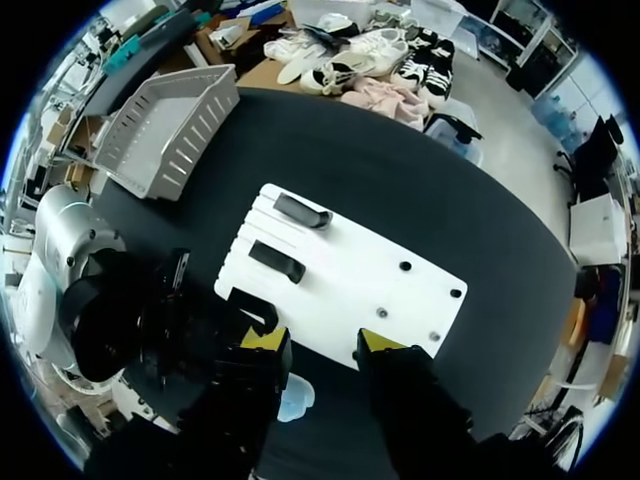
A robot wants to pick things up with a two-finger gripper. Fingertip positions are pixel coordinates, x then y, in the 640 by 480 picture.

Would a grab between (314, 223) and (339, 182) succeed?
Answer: No

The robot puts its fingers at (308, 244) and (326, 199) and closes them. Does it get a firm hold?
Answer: Yes

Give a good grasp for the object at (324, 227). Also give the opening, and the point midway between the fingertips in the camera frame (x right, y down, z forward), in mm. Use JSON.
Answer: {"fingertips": [[295, 232], [313, 200]], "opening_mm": 43, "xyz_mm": [-23, -40, 240]}

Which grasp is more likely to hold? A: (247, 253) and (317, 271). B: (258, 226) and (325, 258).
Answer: A

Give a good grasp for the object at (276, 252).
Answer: [[249, 244], [316, 280]]

